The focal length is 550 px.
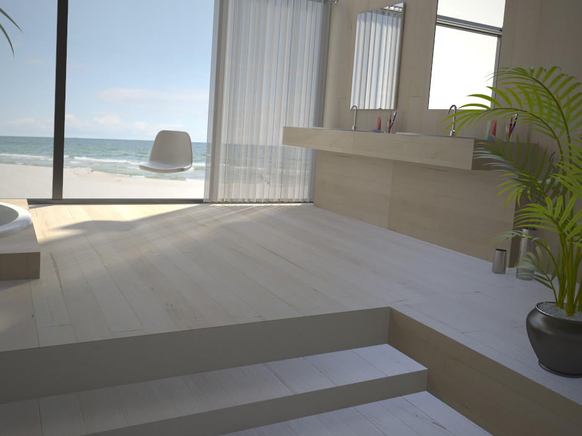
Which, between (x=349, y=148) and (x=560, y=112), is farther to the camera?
(x=349, y=148)

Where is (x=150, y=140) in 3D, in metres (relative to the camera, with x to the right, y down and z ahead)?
(-3.81, -2.09, 14.69)

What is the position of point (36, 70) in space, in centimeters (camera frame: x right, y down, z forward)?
(-631, -366, 1334)

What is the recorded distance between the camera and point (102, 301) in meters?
2.30

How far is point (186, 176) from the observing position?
49.6 ft

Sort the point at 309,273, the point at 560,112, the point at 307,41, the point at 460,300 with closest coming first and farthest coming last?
the point at 560,112 < the point at 460,300 < the point at 309,273 < the point at 307,41

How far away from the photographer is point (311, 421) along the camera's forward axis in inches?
78.7

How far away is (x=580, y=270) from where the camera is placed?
3.12 metres

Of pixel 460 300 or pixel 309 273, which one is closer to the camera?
pixel 460 300

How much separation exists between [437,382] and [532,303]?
2.56 feet

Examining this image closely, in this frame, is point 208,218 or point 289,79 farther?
point 289,79

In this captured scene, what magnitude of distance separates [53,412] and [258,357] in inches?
30.0

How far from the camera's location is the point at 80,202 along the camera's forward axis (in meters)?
4.62

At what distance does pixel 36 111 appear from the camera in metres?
13.5

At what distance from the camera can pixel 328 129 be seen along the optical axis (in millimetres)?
4458

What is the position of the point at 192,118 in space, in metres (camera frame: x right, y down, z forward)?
(-2.72, -2.75, 14.87)

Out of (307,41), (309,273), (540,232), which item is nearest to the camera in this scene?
(309,273)

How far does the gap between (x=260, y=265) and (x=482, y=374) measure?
4.51 feet

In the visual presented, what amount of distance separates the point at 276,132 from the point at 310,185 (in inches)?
26.7

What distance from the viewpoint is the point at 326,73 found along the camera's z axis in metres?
5.47

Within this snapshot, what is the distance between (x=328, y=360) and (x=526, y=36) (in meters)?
2.43

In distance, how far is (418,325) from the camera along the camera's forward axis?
2.32m

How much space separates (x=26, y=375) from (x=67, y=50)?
13.5 m
